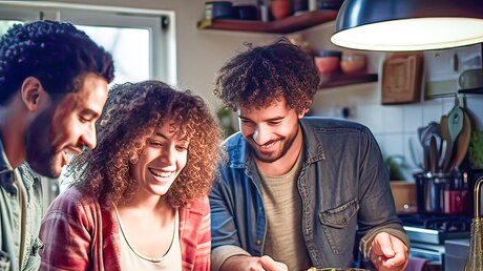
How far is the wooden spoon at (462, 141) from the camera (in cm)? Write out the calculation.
Edges: (467, 113), (454, 170)
Physical span across the view ≈ 30.1 cm
Apparent span = √((467 - 454)² + (170 - 113)²) = 58 px
Focal length ≈ 670 px
Depth = focal length × physical span / apparent span = 670 × 30.1 / 58 = 347.7 cm
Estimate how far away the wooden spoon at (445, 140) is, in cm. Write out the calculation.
Edges: (446, 114), (445, 172)
Physical span across the view ≈ 30.0 cm
Apparent span = √((446 - 445)² + (172 - 114)²) = 58 px
Depth = focal length × physical span / apparent span = 670 × 30.0 / 58 = 346.6 cm
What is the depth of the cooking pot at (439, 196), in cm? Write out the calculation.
Edges: (416, 193), (470, 194)
Physical span across the view ≈ 26.9 cm
Apparent span = √((470 - 416)² + (194 - 193)²) = 54 px
Depth = focal length × physical span / apparent span = 670 × 26.9 / 54 = 333.8 cm
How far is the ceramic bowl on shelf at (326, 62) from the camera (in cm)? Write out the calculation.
Edges: (314, 59), (341, 59)
Physical span across the view ≈ 16.3 cm
Apparent span = 341 - 314 = 27 px
Depth = focal length × physical span / apparent span = 670 × 16.3 / 27 = 404.5 cm
